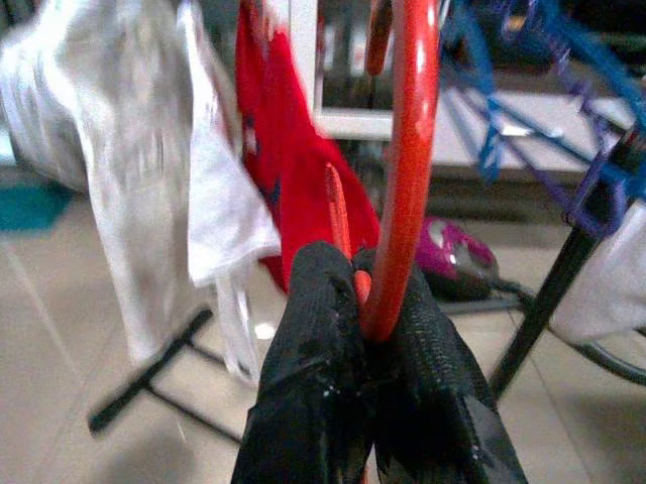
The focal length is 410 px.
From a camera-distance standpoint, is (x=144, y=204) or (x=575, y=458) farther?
(x=575, y=458)

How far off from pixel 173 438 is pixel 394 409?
0.89m

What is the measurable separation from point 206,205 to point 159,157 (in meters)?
0.12

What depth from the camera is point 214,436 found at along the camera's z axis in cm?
81.6

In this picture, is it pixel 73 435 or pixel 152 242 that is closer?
pixel 152 242

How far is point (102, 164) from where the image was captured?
1.258ft

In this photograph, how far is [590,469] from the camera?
2.715 ft

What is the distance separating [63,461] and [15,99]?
0.69 m

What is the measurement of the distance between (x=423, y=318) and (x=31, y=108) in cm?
49.8

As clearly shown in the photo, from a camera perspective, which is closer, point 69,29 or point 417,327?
point 417,327

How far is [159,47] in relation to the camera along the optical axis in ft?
1.75

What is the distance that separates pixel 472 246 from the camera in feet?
3.75

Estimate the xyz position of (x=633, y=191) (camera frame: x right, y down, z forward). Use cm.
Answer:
(26.3, -3.8, 34.1)

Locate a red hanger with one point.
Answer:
(410, 151)

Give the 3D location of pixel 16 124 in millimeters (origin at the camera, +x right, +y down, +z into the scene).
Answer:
(-341, -126, 460)

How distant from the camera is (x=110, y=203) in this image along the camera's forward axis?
39.4 centimetres

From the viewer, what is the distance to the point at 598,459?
2.773ft

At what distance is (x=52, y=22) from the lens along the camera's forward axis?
36.3cm
